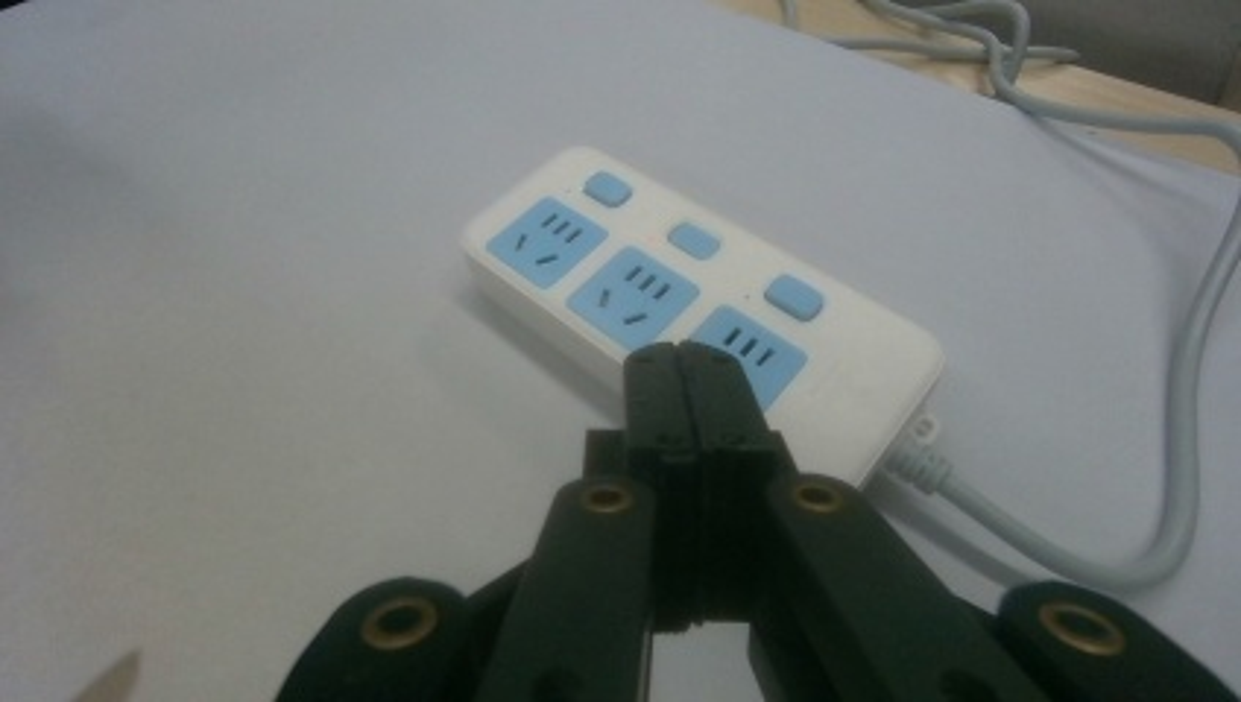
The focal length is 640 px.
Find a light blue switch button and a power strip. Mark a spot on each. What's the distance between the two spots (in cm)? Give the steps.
Light blue switch button: pixel (794, 299), depth ≈ 20.7 cm
Power strip: pixel (619, 267), depth ≈ 22.4 cm
Gap in the image plane ≈ 5.9 cm
Depth gap = 22.4 − 20.7 = 1.7 cm
Total distance = √(gap in the image plane² + depth gap²) = √(5.9² + 1.7²) = 6.1 cm
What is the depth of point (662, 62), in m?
0.356
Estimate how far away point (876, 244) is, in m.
0.270
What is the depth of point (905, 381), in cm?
19.0
